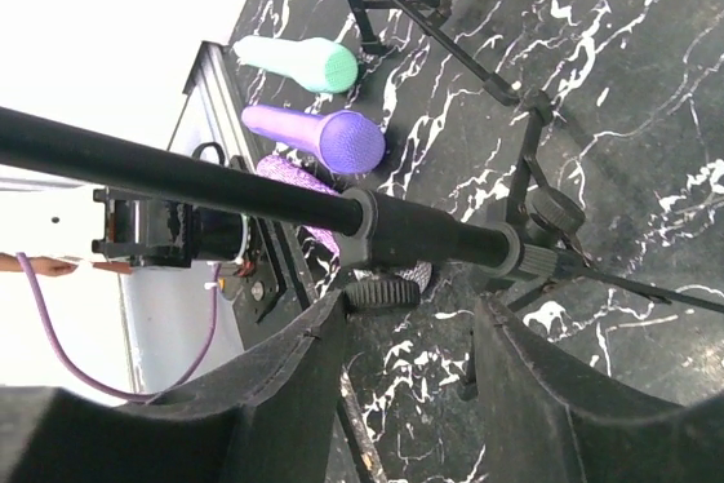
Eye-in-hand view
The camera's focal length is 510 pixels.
lateral delta fingertips to the microphone at <349, 143>
Report lengths in centimetres. Leave out the unit. Count right as positive. -> -4.7
Tell me the along-axis distance from the gripper's tips to the microphone at <349, 143>. Report lengths in centimetres. Leave out the unit. -> 21.3
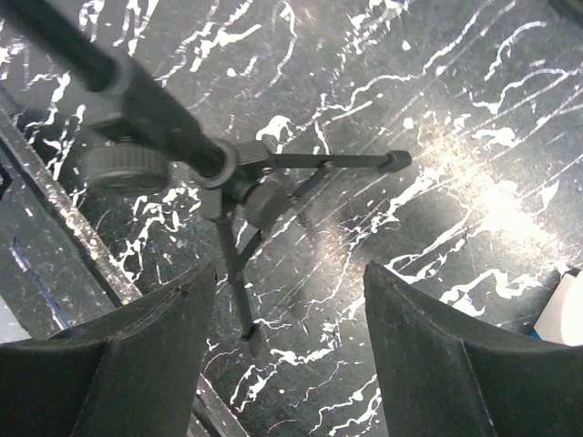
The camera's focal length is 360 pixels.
lateral delta fingertips to the tripod at <150, 129>
Report lengths in centimetres. Leave out the unit. Count right as positive. -> -4.0
Tell me the along-axis distance from the gripper's tips to the tripod at <150, 129>. Report lengths in centimetres. Leave out the unit. -> 0.6
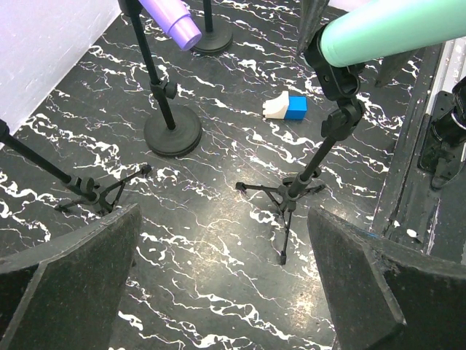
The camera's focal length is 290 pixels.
lateral delta fingertips to the tripod at <340, 83>
Report lengths in centimetres. Leave out the unit. Use signs: + is right. -> +8.7
Tell me the along-axis distance from the gripper's tips to the tripod at <340, 83>. Report lengths in centimetres. Leave out the unit. -> 11.1
